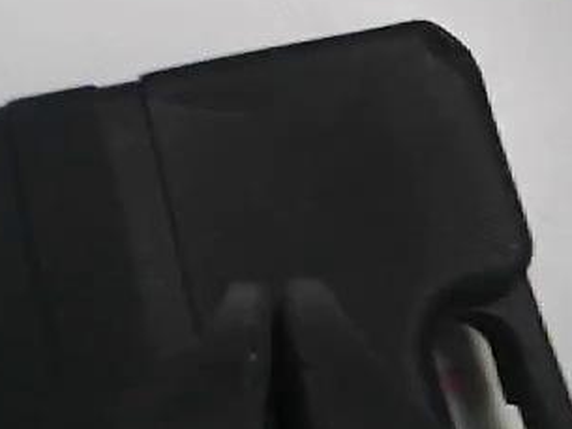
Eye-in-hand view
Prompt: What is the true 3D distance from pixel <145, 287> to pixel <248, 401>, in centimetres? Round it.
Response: around 16 centimetres

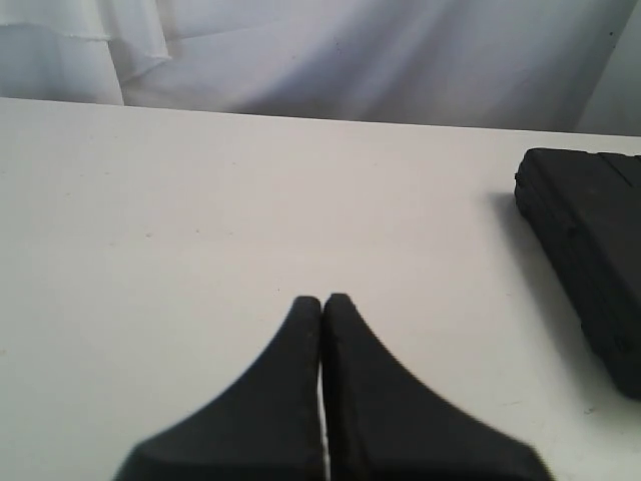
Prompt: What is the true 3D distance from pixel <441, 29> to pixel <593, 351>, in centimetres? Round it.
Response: around 60 centimetres

